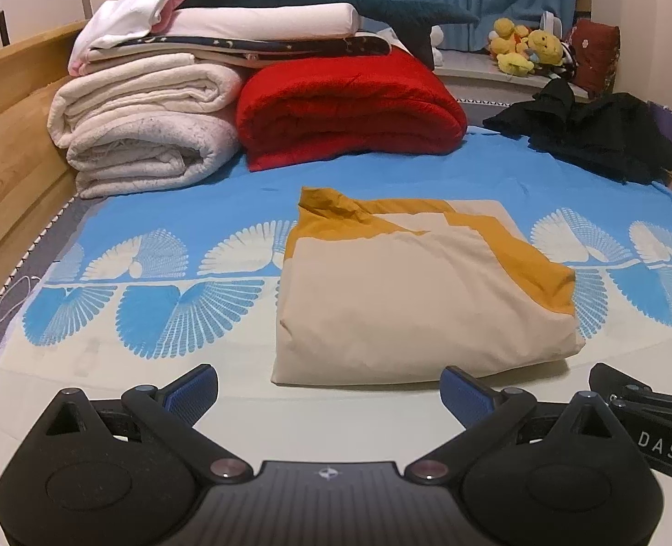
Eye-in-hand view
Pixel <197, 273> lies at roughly 23.1 inches from the camera.
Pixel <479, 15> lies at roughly 55.9 inches from the camera.
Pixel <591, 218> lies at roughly 24.6 inches from the camera.
